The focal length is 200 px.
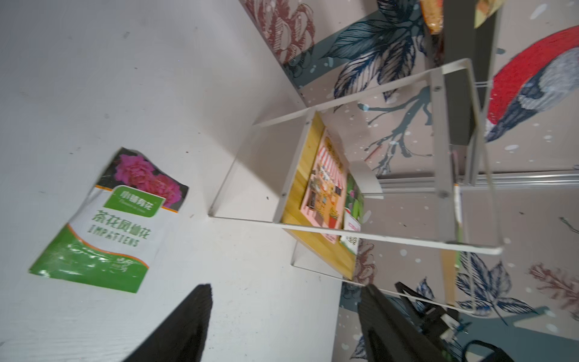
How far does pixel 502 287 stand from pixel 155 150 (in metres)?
0.952

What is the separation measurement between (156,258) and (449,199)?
1.156ft

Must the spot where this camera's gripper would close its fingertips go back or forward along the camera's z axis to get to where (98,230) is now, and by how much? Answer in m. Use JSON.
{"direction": "forward", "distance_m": 0.144}

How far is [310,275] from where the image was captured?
0.611m

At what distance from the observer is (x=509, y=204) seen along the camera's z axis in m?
0.677

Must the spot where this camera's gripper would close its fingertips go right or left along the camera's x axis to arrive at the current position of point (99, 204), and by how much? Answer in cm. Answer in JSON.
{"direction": "left", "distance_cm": 22.0}

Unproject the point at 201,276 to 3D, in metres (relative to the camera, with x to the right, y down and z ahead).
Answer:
(-0.140, 0.155, 0.339)

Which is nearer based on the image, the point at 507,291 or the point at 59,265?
the point at 59,265

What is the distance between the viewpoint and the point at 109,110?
0.256 meters

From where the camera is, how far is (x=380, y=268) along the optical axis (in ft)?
2.642

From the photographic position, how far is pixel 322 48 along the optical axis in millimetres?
540

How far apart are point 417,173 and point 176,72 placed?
3.059 feet

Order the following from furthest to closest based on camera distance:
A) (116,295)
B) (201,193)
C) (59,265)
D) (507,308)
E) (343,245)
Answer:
(507,308) → (343,245) → (201,193) → (116,295) → (59,265)

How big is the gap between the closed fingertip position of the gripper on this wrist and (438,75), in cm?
27.7

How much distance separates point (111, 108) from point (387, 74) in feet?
2.013

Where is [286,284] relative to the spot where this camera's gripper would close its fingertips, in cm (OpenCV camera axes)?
(0.2, 20.6, 42.2)

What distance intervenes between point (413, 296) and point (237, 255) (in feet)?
1.227

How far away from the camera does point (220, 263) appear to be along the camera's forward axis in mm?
369

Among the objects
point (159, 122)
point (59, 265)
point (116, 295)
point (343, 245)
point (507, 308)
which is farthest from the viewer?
point (507, 308)

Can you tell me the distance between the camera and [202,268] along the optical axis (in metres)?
0.341

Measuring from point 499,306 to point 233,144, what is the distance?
0.854 metres

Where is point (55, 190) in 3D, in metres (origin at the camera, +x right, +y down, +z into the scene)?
(-0.244, 0.014, 0.214)

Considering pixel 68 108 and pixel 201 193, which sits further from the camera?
pixel 201 193

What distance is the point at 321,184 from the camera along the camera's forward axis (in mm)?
346

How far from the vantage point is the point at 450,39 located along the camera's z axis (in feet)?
0.979

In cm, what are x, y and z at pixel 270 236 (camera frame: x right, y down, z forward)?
(-3.6, 13.2, 48.0)

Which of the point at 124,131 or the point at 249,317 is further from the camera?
the point at 249,317
